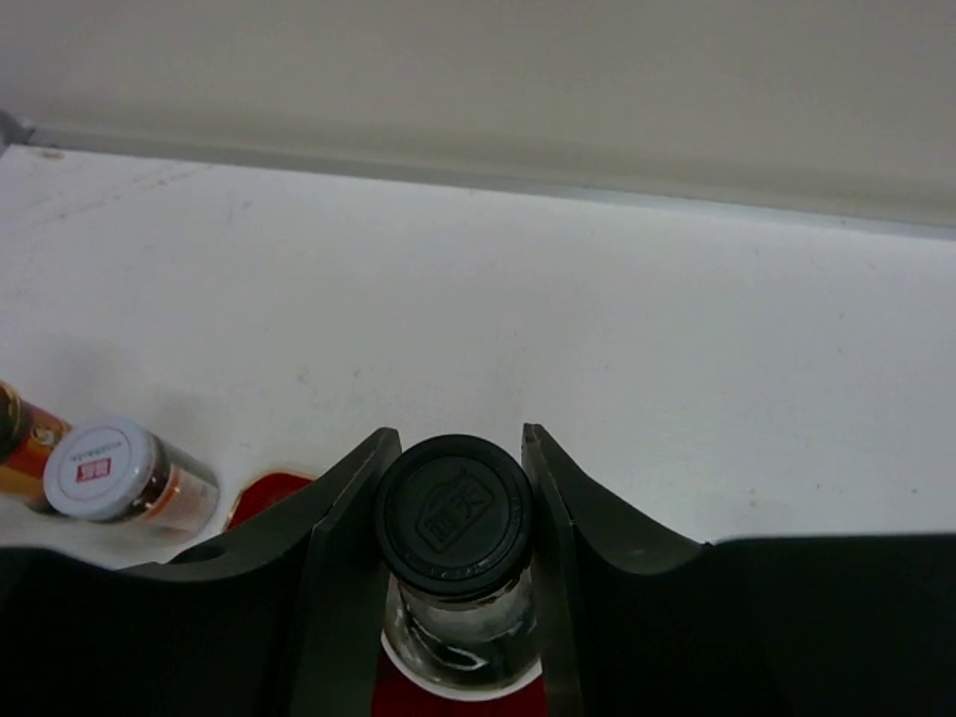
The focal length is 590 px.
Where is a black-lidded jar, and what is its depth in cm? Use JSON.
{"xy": [453, 504], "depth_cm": 11.3}
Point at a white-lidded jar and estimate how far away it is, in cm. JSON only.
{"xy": [111, 471], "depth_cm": 33.9}
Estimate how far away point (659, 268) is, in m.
0.48
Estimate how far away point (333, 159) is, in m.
0.58
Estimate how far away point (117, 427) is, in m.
0.35
